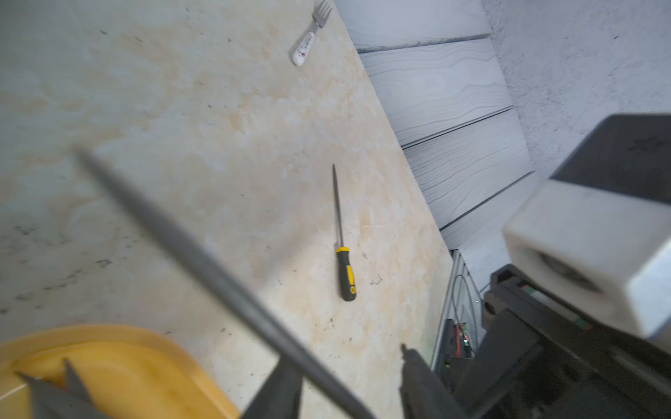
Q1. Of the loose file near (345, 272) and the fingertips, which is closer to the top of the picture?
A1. The loose file near (345, 272)

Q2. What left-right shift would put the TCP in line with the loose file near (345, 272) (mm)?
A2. 6 mm right

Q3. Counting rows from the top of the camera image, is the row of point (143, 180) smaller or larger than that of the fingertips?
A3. Smaller

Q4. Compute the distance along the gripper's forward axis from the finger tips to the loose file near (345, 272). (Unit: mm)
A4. About 160 mm

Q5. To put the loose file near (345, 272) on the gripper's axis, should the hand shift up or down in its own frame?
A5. Down

